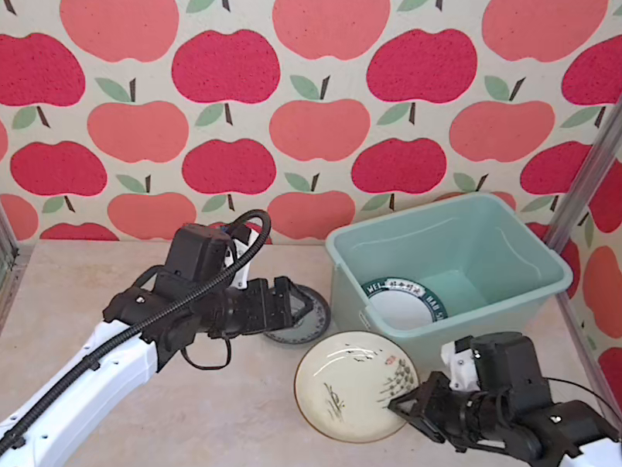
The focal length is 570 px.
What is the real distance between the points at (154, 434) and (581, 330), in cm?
87.8
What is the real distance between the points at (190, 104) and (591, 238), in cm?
83.0
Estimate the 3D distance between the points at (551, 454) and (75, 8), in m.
0.90
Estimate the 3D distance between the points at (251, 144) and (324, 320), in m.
0.37
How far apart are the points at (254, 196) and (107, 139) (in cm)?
31.3
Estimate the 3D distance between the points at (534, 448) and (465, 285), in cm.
65.9
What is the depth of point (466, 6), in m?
0.90
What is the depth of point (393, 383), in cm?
82.7
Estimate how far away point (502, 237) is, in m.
1.05
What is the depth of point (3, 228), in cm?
121.0
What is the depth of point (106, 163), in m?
1.11
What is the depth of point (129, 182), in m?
1.15
